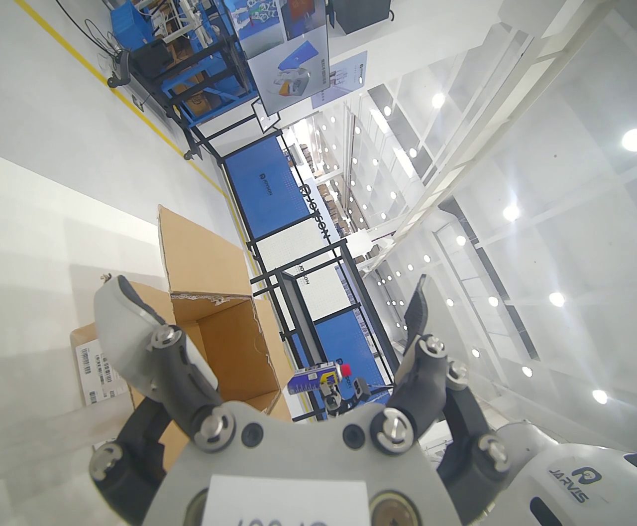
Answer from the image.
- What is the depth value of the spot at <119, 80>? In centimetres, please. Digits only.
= 166.4
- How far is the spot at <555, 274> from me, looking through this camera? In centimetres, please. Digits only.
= 393.6
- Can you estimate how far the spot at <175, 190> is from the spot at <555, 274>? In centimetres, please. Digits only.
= 596.2
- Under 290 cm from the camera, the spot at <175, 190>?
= yes
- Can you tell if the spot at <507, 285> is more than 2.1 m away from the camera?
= yes
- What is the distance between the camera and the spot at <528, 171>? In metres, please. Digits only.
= 3.985
